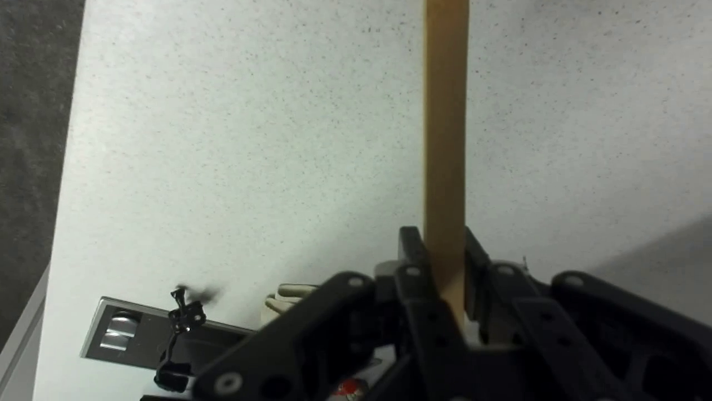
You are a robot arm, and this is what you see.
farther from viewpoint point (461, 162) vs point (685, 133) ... point (685, 133)
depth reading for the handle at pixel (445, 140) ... 131 millimeters
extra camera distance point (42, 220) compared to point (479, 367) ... 1926 millimeters
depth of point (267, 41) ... 292 millimeters
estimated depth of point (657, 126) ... 344 millimeters
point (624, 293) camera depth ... 114 millimeters
